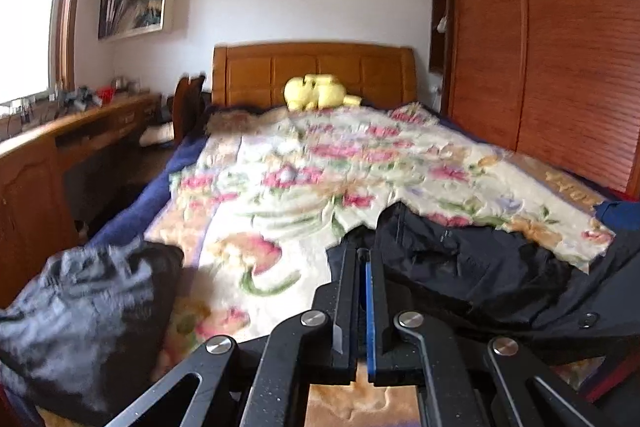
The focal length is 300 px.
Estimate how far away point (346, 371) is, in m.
0.07
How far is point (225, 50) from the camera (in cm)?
178.2
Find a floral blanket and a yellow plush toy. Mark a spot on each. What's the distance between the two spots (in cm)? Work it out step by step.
Floral blanket: pixel (278, 183), depth ≈ 87.9 cm
Yellow plush toy: pixel (317, 90), depth ≈ 176.4 cm
Gap across the image ≈ 57.3 cm
Depth gap = 176.4 - 87.9 = 88.5 cm
Total distance = √(gap across the image² + depth gap²) = √(57.3² + 88.5²) = 105.4 cm
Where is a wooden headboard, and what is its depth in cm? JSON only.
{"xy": [248, 75], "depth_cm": 185.2}
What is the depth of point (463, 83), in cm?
175.1
